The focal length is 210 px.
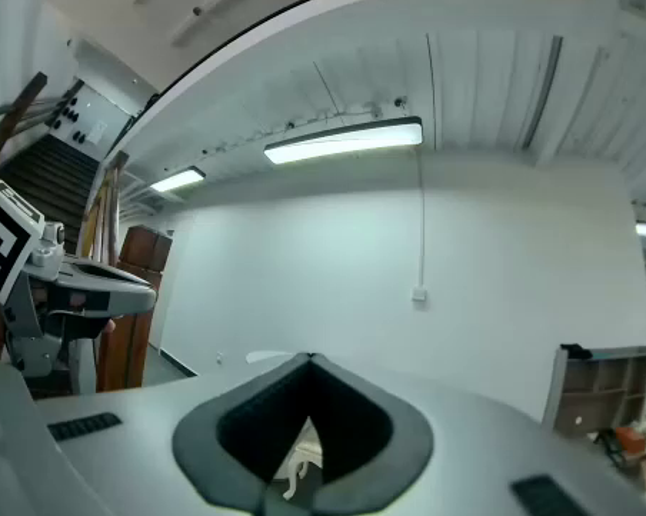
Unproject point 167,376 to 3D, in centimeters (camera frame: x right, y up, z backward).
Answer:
(-172.7, -136.3, -194.9)

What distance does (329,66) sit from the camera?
44.14 inches

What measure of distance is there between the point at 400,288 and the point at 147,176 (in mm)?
3838

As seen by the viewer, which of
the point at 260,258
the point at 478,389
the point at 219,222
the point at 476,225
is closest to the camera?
the point at 478,389

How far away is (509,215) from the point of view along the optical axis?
128.2cm

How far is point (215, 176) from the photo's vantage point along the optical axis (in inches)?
104.26

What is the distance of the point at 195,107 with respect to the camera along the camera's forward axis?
4.174 ft

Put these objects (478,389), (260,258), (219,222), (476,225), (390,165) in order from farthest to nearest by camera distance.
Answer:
(219,222) → (260,258) → (390,165) → (476,225) → (478,389)

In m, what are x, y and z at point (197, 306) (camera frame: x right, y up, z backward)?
(-1.440, -0.574, -2.262)

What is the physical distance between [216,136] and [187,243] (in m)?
1.560

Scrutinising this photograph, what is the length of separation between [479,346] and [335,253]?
122.2 cm

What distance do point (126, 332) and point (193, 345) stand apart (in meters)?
1.848

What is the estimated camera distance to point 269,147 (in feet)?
4.997

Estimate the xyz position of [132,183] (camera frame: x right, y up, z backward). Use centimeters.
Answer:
(-297.7, 115.3, -258.7)

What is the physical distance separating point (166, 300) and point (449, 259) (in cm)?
331.9

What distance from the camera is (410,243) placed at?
5.035 feet

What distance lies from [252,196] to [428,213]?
1.873 meters

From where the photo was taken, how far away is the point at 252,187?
245.4 centimetres

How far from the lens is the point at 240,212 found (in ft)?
7.869

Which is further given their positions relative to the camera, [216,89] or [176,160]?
[176,160]

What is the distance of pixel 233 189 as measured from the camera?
8.534ft

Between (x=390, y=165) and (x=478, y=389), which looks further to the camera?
(x=390, y=165)

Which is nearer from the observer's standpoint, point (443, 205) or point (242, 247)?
point (443, 205)
